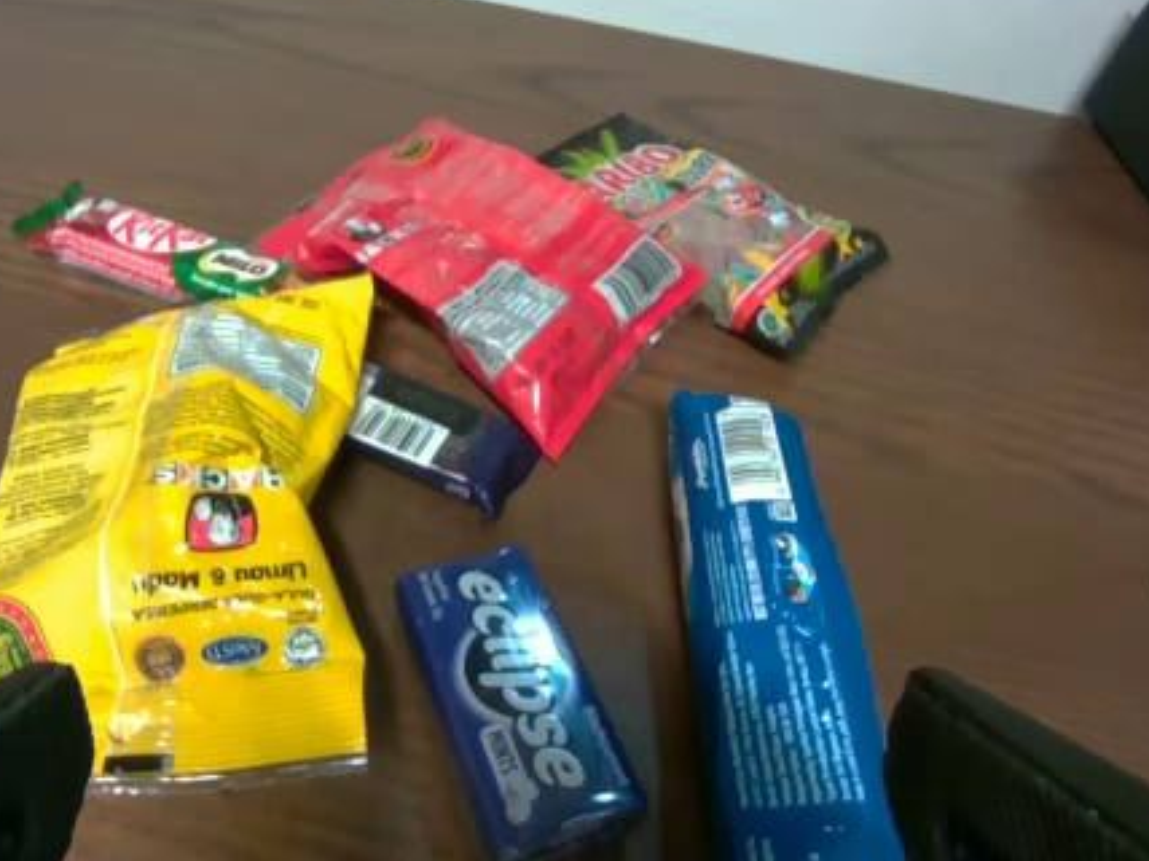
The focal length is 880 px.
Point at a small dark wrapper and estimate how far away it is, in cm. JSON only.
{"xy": [425, 433], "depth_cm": 28.0}
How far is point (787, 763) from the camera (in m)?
0.199
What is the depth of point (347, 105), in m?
0.450
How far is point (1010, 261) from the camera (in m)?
0.435
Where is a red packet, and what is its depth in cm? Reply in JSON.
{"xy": [543, 282], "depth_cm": 31.3}
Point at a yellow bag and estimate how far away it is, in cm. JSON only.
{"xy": [143, 575], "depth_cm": 20.3}
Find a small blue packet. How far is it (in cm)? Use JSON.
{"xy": [548, 779], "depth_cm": 20.4}
